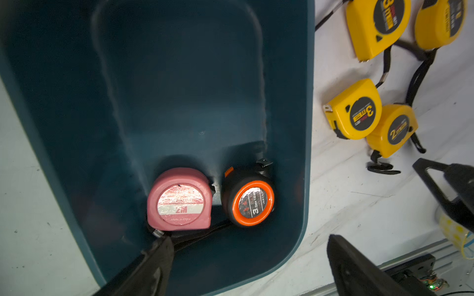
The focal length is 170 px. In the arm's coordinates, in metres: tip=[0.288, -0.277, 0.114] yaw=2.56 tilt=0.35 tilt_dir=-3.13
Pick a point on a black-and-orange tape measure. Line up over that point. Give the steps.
Black-and-orange tape measure: at (248, 200)
Where the gripper would land: (220, 180)
Error right in the image ~ 0.022 m
Error up in the image ~ -0.011 m
Image right, in the arm's axes = (cos(yaw), sin(yaw)) = (cos(2.56), sin(2.56)) = (-0.836, 0.549)
Image up, in the arm's axes = (-sin(yaw), cos(yaw)) = (-0.549, -0.836)
Move = error right * image right + error up * image up = 0.022 * (-0.836, 0.549) + (-0.011) * (-0.549, -0.836) = (-0.012, 0.021) m
Goal = tip + move = (0.288, -0.277) + (-0.012, 0.021) = (0.276, -0.256) m
Length of the move = sqrt((-0.012)**2 + 0.021**2) = 0.024 m
Lined up before moving (within 0.02 m)? 0.024 >= 0.02, so no
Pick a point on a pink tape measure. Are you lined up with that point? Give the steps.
Pink tape measure: at (179, 200)
Where the gripper would land: (220, 180)
Error right in the image ~ -0.040 m
Error up in the image ~ -0.011 m
Image right, in the arm's axes = (cos(yaw), sin(yaw)) = (cos(2.56), sin(2.56)) = (-0.836, 0.549)
Image up, in the arm's axes = (-sin(yaw), cos(yaw)) = (-0.549, -0.836)
Move = error right * image right + error up * image up = -0.040 * (-0.836, 0.549) + (-0.011) * (-0.549, -0.836) = (0.039, -0.013) m
Goal = tip + move = (0.288, -0.277) + (0.039, -0.013) = (0.327, -0.290) m
Length of the move = sqrt(0.039**2 + (-0.013)**2) = 0.041 m
Lined up (within 0.02 m)? 0.041 >= 0.02, so no
